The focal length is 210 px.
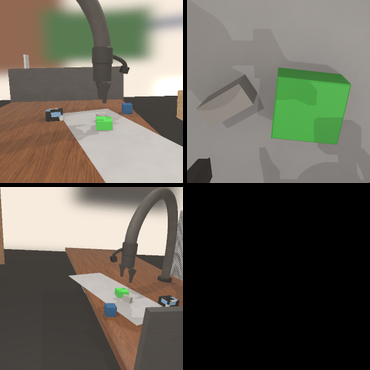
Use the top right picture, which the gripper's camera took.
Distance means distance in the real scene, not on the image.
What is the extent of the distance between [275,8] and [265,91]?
0.070 meters

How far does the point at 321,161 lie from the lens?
8.41 inches

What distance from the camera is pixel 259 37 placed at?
0.172 m

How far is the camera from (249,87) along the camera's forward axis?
0.574ft

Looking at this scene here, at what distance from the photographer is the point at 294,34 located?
0.561 ft

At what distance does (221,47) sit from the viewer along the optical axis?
0.176 m

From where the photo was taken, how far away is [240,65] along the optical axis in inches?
7.13

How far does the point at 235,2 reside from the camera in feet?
0.537

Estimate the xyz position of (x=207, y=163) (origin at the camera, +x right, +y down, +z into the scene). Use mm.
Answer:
(-35, 35, 102)

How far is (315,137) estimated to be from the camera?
0.168 metres

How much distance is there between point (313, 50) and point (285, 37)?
0.026 metres

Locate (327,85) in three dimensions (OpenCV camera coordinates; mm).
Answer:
(36, -4, 153)

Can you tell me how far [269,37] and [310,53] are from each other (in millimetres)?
36

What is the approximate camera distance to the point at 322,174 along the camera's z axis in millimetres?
219

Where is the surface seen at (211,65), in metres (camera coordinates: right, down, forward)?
(-0.058, -0.023, 0.182)
